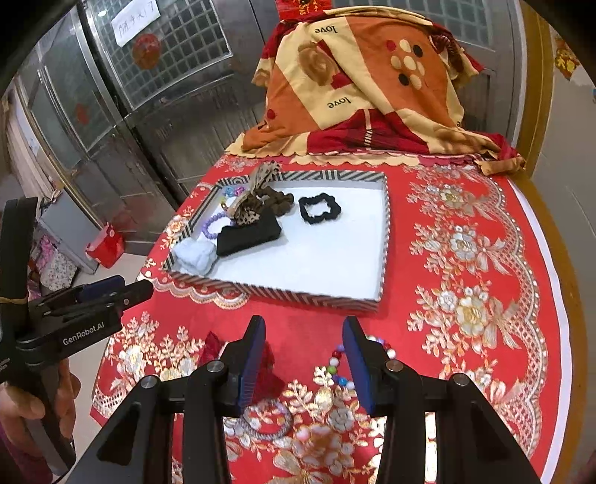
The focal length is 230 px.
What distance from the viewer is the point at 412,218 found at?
0.321m

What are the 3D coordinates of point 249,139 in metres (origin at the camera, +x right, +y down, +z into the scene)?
(-0.139, -0.342, 0.551)

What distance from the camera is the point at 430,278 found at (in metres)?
0.261

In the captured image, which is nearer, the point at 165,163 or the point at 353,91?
the point at 353,91

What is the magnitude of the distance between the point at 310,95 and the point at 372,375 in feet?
2.004

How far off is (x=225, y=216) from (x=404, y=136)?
42.9 cm

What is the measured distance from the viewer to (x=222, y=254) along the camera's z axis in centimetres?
34.2

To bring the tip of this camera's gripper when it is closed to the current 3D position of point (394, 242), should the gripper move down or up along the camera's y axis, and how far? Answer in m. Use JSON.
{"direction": "up", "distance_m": 0.067}

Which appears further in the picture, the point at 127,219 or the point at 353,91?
the point at 127,219

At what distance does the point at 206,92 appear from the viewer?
2.096 feet

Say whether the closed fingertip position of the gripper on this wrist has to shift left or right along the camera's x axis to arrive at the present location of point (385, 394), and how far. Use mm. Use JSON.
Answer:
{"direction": "right", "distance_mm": 29}

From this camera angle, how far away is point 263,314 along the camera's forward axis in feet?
0.936

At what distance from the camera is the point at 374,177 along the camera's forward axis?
34.7cm

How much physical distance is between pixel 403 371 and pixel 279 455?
0.207m

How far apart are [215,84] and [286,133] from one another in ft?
1.457

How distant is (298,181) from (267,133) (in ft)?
0.861

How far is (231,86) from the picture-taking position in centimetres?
61.6

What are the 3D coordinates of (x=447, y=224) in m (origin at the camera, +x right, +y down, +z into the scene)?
(0.228, -0.062, 0.300)

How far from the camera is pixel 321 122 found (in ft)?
1.602

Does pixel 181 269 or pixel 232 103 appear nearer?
pixel 181 269

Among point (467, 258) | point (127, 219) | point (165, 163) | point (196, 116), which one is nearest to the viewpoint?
point (467, 258)

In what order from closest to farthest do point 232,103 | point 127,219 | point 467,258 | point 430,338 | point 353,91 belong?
point 430,338
point 467,258
point 353,91
point 232,103
point 127,219

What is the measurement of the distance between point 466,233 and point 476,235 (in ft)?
0.064

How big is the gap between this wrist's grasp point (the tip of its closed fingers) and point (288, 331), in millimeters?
144

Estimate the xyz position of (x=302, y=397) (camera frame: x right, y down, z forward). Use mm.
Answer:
(2, 143, 218)

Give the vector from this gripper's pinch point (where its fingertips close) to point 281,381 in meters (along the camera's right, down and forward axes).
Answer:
(-0.023, 0.094, 0.103)

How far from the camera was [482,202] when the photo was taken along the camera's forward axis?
0.307 metres
